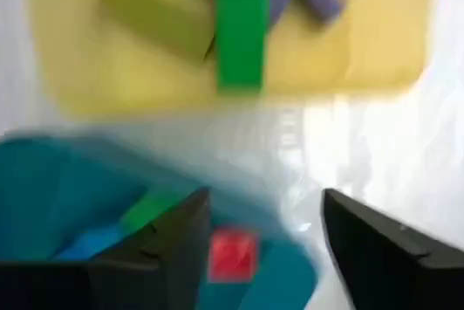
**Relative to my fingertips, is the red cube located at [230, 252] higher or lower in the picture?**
Lower.

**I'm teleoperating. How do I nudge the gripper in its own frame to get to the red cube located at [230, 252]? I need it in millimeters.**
Left by 18 millimeters; down by 71 millimeters; forward by 57 millimeters.

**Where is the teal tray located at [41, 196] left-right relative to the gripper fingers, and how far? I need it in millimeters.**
Left by 150 millimeters.

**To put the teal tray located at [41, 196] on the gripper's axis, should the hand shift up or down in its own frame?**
Down.

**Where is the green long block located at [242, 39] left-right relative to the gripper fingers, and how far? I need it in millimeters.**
Left by 10 millimeters.

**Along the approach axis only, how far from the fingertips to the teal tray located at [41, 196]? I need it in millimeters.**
76 millimeters.

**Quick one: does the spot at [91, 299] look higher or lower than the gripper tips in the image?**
Lower.

